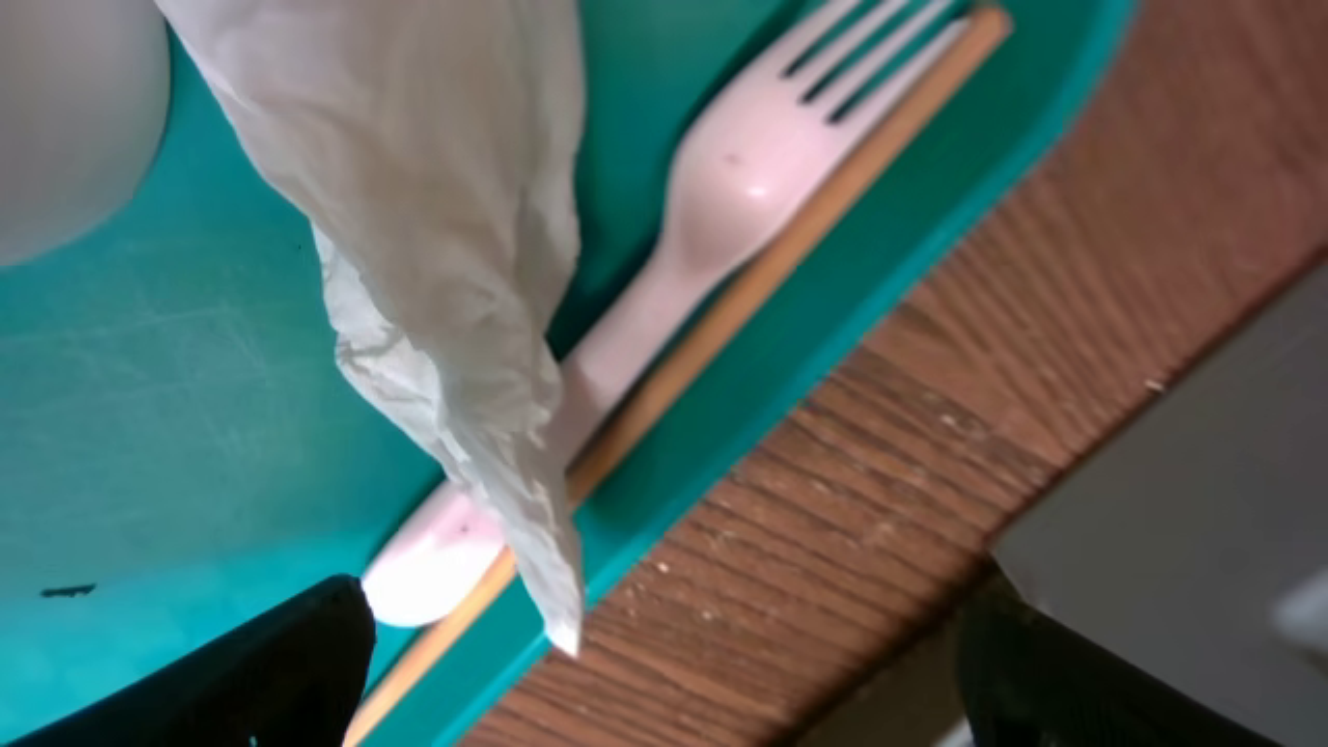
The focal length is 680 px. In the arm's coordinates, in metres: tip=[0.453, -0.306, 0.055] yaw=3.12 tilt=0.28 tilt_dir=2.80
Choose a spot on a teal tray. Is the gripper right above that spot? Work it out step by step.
Teal tray: pixel (210, 480)
Spot straight below the gripper: (600, 428)
Error right in the picture ≈ -0.074 m
Error up in the picture ≈ -0.007 m
Picture right, in the arm's axes = (cos(yaw), sin(yaw)) = (cos(3.12), sin(3.12)) = (-1.000, 0.022)
Picture up, in the arm's axes = (-sin(yaw), cos(yaw)) = (-0.022, -1.000)
Move = error right × picture right + error up × picture up = -0.074 × (-1.000, 0.022) + (-0.007) × (-0.022, -1.000) = (0.074, 0.005) m
Goal = tip + move = (0.453, -0.306) + (0.074, 0.005) = (0.527, -0.301) m
Length of the move = √(0.074² + 0.005²) = 0.074 m
Lined up (within 0.02 m)? 0.074 ≥ 0.02, so no
